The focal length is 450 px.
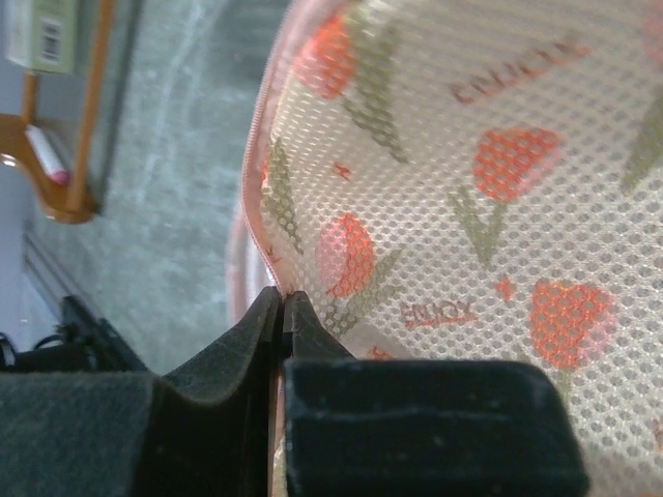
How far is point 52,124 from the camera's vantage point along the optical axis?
418 millimetres

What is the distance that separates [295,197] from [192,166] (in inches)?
5.71

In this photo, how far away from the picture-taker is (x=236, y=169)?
237mm

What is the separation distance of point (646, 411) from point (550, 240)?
4.7 cm

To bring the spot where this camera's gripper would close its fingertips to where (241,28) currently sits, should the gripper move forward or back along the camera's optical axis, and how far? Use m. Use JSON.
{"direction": "forward", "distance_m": 0.077}

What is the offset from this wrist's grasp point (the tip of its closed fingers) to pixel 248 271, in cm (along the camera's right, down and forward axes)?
(-2.9, -0.6, 8.7)

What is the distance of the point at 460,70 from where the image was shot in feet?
0.40

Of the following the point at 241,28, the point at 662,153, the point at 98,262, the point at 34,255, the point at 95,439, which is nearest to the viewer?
the point at 95,439

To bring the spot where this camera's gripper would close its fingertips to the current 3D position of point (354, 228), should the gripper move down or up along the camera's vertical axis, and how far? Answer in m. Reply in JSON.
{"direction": "up", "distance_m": 0.024}

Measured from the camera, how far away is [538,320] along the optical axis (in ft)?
0.42

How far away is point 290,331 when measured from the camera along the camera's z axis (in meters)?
0.10

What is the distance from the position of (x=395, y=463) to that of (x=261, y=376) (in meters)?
0.06

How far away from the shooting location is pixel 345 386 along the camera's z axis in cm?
3.3

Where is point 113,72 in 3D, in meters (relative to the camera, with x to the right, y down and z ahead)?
(-0.170, -0.136, 0.336)

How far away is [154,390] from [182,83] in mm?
273

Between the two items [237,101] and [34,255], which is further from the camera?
[34,255]

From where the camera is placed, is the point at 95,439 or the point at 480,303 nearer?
the point at 95,439

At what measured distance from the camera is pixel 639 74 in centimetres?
11.1

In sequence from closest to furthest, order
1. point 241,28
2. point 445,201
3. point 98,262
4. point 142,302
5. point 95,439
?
point 95,439, point 445,201, point 241,28, point 142,302, point 98,262

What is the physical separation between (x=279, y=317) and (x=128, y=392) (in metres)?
0.09

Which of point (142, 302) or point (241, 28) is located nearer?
point (241, 28)

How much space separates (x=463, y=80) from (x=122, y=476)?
0.12m

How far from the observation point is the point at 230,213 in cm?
24.4

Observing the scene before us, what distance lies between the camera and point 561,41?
0.374 feet

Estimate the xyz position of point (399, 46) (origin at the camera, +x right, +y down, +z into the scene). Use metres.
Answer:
(0.018, -0.055, 0.122)

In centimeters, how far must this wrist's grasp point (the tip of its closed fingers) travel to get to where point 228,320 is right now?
11.5

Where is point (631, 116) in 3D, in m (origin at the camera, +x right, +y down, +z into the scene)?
(0.073, -0.032, 0.113)
